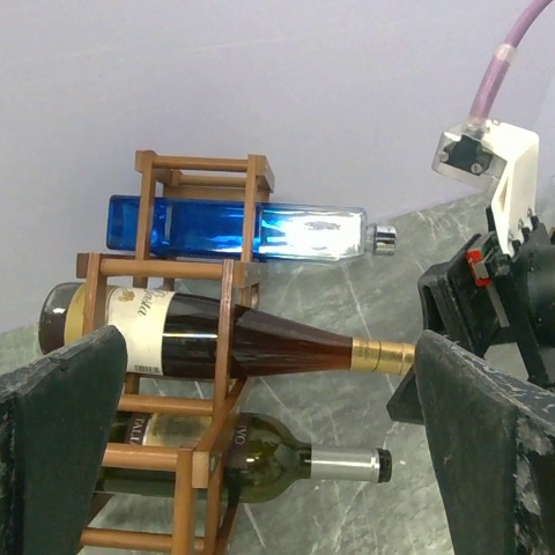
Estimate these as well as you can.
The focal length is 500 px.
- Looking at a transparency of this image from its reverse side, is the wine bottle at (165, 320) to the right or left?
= right
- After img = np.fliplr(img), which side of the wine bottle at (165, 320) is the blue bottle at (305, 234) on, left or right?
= left
